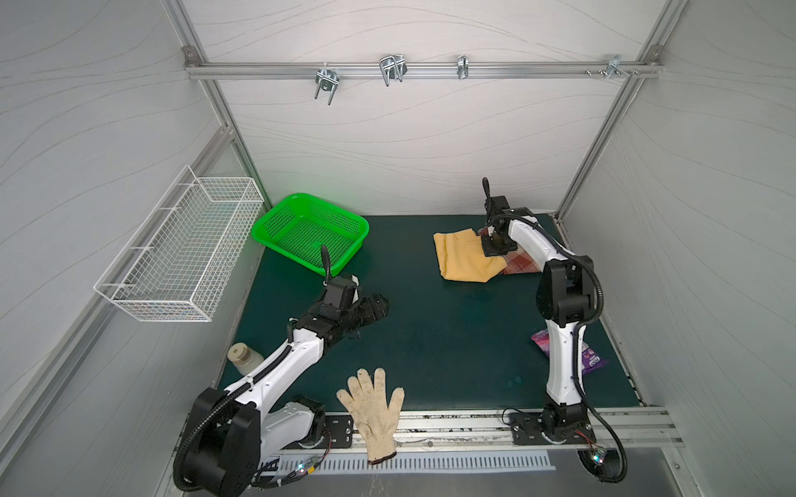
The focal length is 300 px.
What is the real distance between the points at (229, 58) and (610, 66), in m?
1.012
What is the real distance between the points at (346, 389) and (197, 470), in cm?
43.9
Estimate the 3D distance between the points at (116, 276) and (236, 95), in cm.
58.5
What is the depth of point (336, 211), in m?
1.143
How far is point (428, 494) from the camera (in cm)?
68.4
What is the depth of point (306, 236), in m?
1.167
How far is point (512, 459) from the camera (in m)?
0.723
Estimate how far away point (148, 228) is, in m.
0.655
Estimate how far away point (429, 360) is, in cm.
88.0
